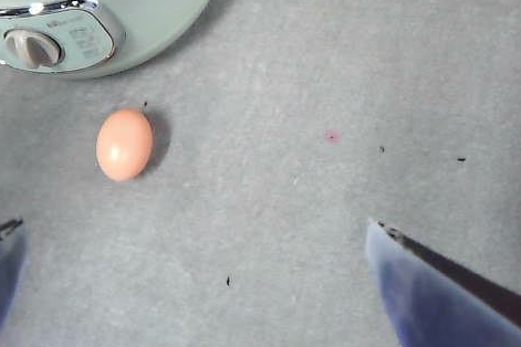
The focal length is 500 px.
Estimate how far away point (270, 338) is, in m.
0.33
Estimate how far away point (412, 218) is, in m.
0.34
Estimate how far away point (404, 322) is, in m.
0.11
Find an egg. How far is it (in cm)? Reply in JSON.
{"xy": [124, 144], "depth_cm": 37.5}
